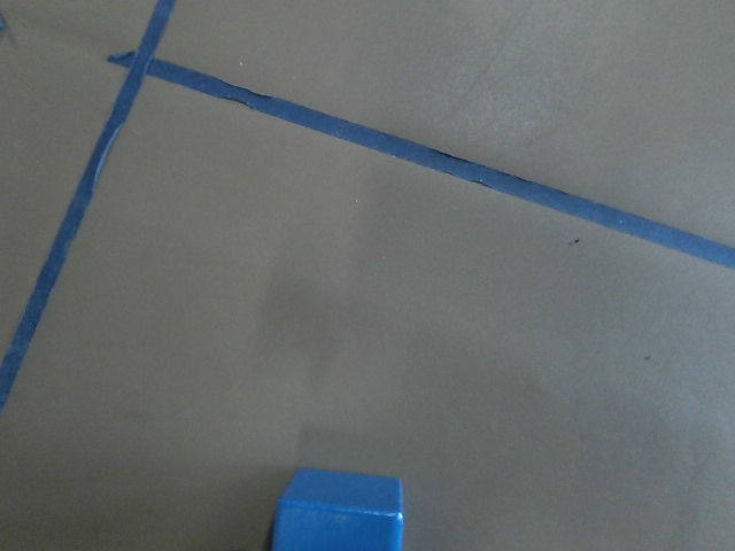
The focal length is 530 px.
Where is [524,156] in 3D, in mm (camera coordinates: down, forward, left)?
(-59, 267, -78)

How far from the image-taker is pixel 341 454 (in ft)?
0.84

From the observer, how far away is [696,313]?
0.840 ft

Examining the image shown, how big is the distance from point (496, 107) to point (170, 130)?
0.550ft

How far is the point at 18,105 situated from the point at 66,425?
0.17 meters

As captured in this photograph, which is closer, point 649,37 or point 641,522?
point 641,522

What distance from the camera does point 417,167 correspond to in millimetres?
268

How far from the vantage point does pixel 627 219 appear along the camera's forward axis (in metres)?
0.26

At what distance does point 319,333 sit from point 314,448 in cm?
5.5

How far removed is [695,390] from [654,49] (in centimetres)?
17.1

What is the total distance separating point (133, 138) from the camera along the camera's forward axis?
274 millimetres

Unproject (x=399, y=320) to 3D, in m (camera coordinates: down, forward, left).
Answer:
(0.023, 0.261, -0.015)

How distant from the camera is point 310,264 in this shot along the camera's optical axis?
265 millimetres

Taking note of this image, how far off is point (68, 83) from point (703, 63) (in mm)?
328

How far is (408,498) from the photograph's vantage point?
9.92 inches

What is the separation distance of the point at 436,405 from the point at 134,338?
6.01 inches

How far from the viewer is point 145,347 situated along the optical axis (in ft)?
0.86

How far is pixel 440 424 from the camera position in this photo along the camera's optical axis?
255 millimetres

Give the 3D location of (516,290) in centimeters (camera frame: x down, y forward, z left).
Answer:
(0.8, 26.0, -7.2)

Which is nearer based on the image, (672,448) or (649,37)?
(672,448)
